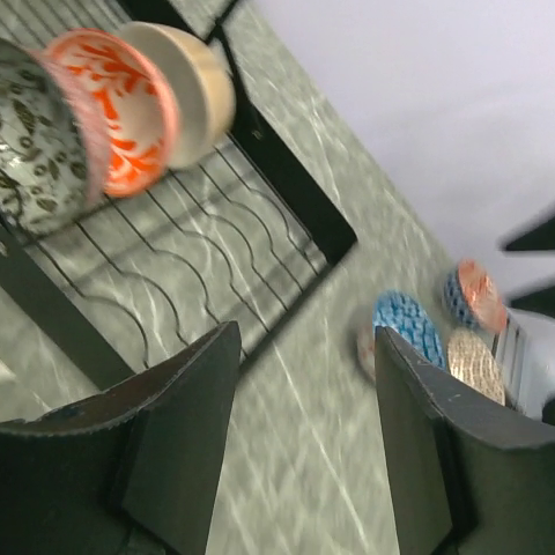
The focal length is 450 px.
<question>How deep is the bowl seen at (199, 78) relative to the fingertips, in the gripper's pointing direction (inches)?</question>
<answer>9.9in</answer>
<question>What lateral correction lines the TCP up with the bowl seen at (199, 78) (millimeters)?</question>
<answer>left by 92mm</answer>
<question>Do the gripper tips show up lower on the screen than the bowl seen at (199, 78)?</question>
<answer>yes</answer>
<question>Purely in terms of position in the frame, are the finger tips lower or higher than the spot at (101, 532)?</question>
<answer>higher</answer>
